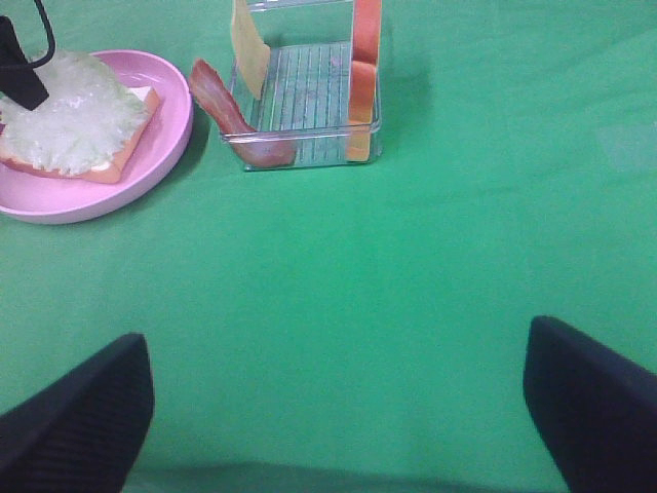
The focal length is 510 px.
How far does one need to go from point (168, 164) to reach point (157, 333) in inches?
5.93

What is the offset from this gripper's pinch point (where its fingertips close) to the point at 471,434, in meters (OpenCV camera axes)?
(0.083, 0.089, 0.181)

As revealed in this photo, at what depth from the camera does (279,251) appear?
391 millimetres

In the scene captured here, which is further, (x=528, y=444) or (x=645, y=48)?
(x=645, y=48)

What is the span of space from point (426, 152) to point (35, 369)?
1.101 feet

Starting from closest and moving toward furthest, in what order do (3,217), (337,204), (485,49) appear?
(337,204) → (3,217) → (485,49)

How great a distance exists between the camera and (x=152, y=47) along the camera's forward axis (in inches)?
22.51

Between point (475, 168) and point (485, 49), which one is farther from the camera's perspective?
point (485, 49)

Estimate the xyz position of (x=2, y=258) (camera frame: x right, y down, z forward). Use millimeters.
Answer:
(-266, 25, 423)

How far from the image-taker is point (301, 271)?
378 mm

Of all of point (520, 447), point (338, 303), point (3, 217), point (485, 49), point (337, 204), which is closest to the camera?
point (520, 447)

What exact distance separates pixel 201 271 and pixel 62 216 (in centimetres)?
12.5

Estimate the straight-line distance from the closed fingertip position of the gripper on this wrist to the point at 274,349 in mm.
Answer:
235

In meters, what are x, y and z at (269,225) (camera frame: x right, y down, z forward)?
(-0.046, -0.002, 0.406)

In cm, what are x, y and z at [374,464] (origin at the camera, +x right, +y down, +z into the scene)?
(2.7, 13.7, 29.9)

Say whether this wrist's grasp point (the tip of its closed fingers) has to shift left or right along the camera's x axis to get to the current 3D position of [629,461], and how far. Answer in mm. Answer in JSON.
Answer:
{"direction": "right", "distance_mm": 48}

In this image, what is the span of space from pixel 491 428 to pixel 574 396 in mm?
224

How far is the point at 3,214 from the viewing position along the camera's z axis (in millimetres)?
450

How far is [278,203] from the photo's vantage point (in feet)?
1.368

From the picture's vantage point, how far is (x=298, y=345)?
0.346m

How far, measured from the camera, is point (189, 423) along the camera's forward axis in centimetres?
32.7

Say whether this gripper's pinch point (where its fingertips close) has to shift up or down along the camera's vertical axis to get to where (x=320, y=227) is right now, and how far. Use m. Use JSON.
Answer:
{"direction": "up", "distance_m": 0.032}

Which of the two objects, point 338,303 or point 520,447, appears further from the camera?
point 338,303

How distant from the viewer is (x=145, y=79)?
0.516 metres

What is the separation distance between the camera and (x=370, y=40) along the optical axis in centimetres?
34.7

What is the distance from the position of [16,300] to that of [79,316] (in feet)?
0.191

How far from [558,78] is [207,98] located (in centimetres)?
30.3
